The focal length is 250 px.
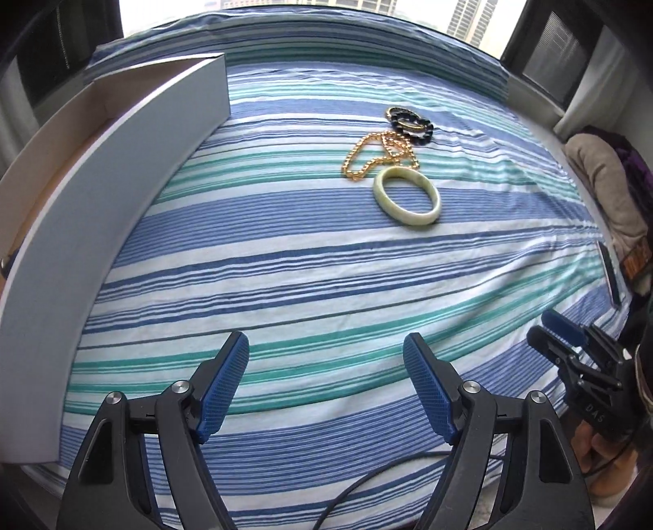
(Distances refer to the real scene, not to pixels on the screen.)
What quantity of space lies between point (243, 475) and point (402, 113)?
46.9 centimetres

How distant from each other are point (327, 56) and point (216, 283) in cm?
55.9

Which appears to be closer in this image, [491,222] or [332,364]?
[332,364]

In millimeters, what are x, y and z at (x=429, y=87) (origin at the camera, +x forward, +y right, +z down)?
(429, 243, -418)

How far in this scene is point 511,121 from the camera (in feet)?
1.53

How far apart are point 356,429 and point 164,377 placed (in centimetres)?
14.7

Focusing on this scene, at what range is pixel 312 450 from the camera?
0.14m

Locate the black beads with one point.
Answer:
(410,124)

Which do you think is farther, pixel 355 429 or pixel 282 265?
pixel 282 265

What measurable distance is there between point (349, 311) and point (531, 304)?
22.3cm

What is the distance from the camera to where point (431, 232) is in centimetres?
23.7

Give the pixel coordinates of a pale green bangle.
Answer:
[407,196]

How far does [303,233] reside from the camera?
21.7 cm

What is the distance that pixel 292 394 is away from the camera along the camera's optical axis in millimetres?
160

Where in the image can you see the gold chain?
(378,157)

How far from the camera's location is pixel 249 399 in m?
0.15

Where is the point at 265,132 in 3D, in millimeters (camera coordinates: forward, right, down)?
(275, -72, -171)

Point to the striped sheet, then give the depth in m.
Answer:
[286,261], 0.204 m

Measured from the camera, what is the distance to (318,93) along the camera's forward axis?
34.0 centimetres

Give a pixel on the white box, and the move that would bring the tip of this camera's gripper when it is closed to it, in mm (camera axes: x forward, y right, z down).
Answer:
(123,171), offset (25, -176, -120)

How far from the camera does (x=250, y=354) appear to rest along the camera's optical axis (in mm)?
170

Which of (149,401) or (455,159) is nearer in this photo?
(149,401)
